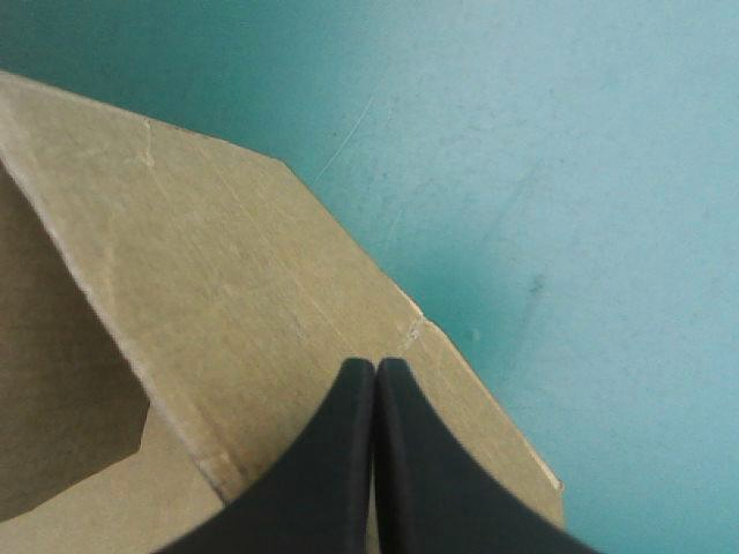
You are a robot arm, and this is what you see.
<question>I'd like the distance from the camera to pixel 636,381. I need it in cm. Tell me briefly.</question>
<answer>In this image, the depth of pixel 636,381 is roughly 25.6 centimetres.</answer>
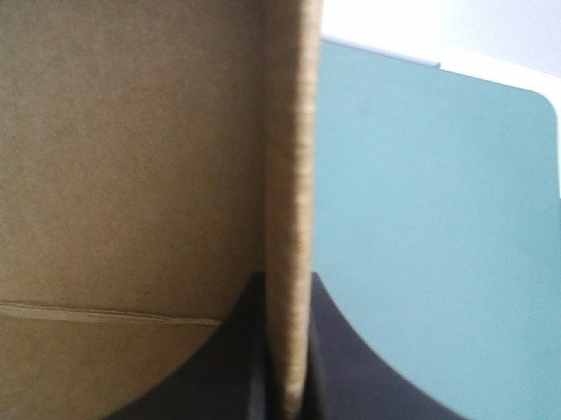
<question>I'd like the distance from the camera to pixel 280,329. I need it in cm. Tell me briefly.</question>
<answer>In this image, the depth of pixel 280,329 is roughly 8.5 centimetres.</answer>
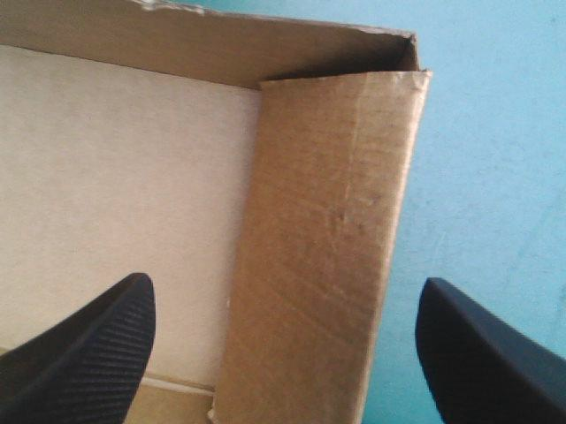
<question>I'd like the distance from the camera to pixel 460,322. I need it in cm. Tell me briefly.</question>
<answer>In this image, the depth of pixel 460,322 is roughly 9.7 centimetres.</answer>
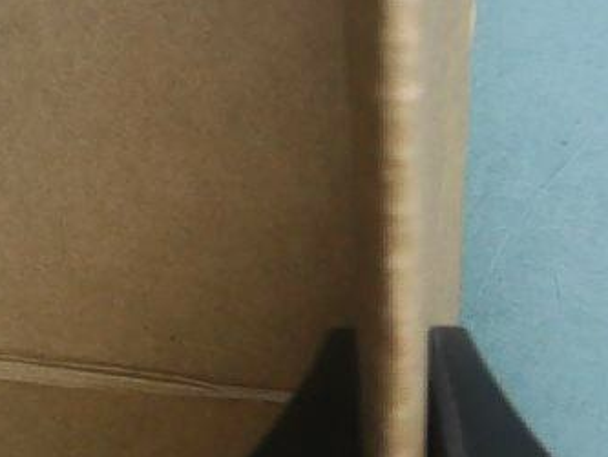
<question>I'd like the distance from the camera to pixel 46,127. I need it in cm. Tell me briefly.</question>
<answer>In this image, the depth of pixel 46,127 is roughly 17.2 centimetres.</answer>
